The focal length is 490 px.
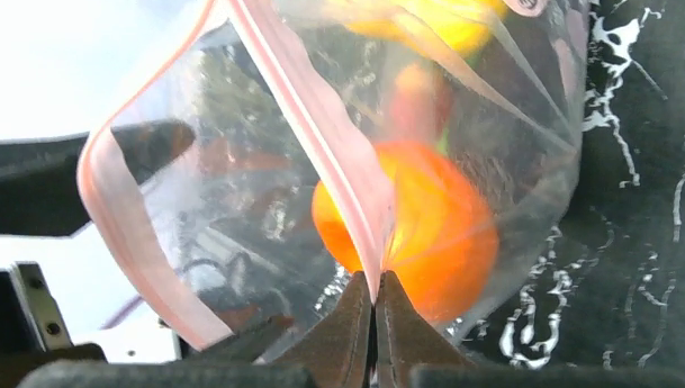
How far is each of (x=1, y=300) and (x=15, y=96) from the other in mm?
562

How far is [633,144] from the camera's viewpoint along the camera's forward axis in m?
0.279

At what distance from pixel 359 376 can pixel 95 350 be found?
0.169 metres

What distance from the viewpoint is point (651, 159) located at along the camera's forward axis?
0.271 meters

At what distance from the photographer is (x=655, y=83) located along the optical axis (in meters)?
0.268

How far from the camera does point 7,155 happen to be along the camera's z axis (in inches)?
6.48

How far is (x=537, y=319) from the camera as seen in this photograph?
33.5 centimetres

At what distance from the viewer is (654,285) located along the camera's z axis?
0.894 ft

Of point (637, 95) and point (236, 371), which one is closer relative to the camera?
point (236, 371)

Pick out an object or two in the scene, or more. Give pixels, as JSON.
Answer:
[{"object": "pink zipper", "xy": [348, 185]}]

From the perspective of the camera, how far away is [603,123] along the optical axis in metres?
0.293

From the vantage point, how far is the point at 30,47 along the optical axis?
0.653m

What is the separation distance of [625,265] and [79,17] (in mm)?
705

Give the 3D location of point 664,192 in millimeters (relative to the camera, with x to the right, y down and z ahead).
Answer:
(186, -1, 266)

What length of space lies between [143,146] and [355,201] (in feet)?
0.315

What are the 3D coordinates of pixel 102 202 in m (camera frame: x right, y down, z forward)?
(-0.082, 0.003, 0.174)

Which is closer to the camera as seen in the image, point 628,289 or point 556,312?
point 628,289

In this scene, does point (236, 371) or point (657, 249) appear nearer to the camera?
point (236, 371)
